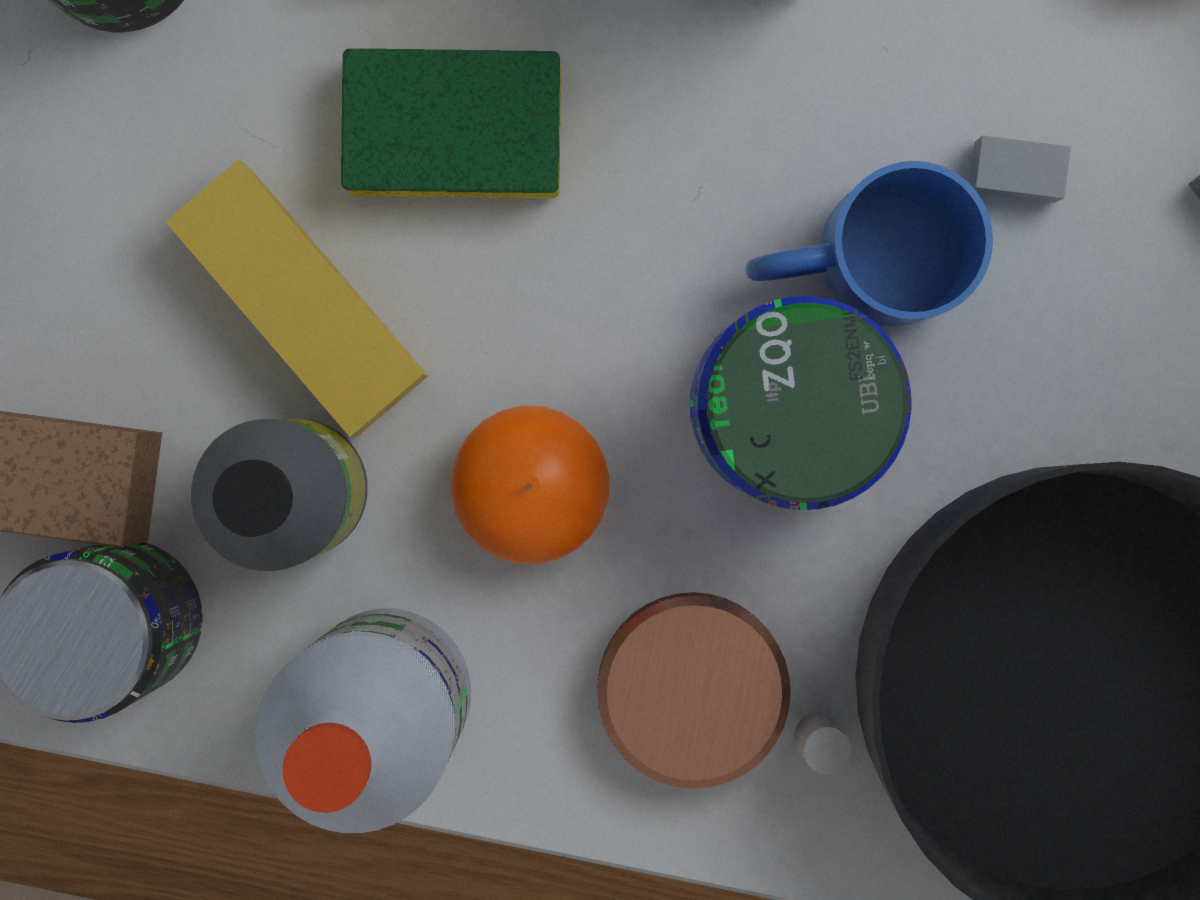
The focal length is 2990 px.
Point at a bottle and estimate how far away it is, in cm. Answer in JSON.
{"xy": [278, 492], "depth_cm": 116.3}
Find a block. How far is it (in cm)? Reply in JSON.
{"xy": [296, 298], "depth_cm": 130.4}
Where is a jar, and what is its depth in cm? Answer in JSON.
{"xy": [96, 630], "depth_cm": 119.8}
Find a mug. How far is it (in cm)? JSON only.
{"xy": [897, 245], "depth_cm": 134.1}
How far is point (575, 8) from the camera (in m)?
1.34
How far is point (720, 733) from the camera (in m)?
1.31
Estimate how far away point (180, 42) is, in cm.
134.5
